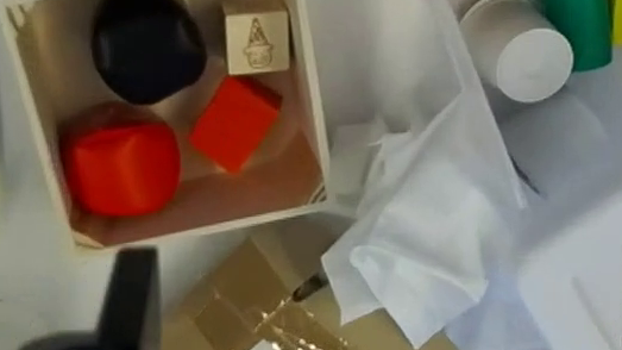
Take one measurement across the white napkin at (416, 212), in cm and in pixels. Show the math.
True size ≈ 7.0 cm
Endpoints: (365, 187), (492, 249)
Size in pixels = √((492 - 365)² + (249 - 187)²) = 141 px
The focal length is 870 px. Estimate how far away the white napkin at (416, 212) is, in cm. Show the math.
Distance from the camera = focal length × true size / size in pixels = 870 × 7.0 / 141 = 43.2 cm
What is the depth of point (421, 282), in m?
0.422
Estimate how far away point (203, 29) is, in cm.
42.4
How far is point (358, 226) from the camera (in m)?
0.418
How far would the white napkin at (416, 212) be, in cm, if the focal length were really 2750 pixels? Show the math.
Distance from the camera = focal length × true size / size in pixels = 2750 × 7.0 / 141 = 136.5 cm
